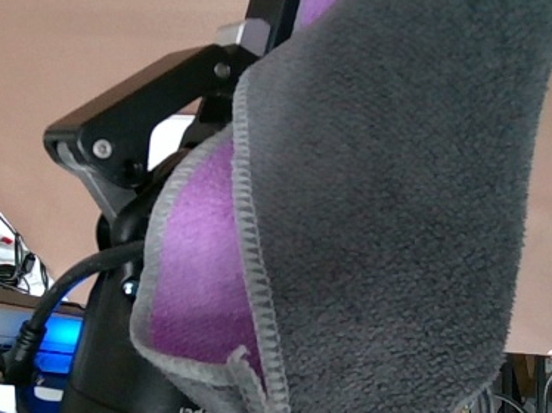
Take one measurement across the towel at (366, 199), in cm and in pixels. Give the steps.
Actual span ≈ 8.6 cm
Edge pixels: (179, 165), (525, 229)
Apparent span = √((525 − 179)² + (229 − 165)²) = 352 px
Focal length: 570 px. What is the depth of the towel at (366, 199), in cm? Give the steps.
Distance = focal length × actual span / apparent span = 570 × 8.6 / 352 = 13.9 cm
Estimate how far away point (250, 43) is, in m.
0.216
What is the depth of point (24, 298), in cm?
27.1
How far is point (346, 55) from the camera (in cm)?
13.1
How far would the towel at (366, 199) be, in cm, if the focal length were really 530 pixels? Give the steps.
Distance = focal length × actual span / apparent span = 530 × 8.6 / 352 = 12.9 cm
